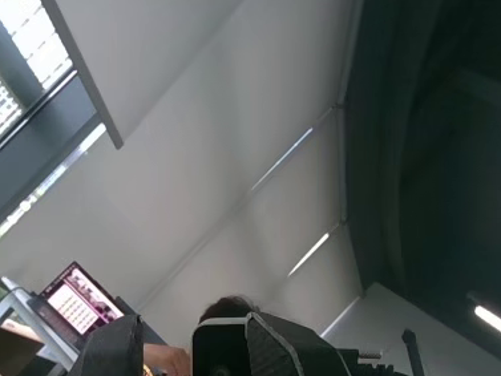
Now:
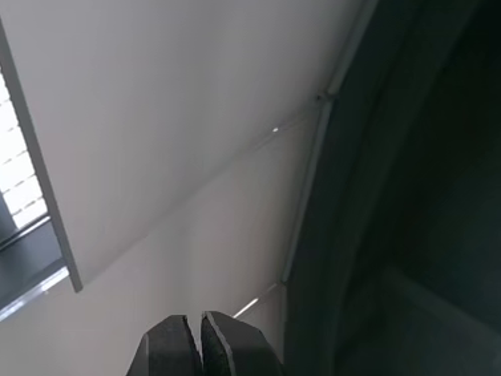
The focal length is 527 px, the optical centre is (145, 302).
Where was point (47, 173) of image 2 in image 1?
[61, 21]
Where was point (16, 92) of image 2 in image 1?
out of view
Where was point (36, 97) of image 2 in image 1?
out of view
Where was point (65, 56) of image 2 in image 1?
out of view
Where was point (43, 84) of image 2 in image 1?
out of view
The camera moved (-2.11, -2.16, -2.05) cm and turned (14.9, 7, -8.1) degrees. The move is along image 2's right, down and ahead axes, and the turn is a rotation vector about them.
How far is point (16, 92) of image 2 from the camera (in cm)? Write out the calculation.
Match in image 1: out of view, so can't triangulate
Depth by eye ~ 90.6 cm
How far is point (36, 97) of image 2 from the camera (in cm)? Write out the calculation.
Match in image 1: out of view, so can't triangulate
Depth by eye ~ 93.3 cm
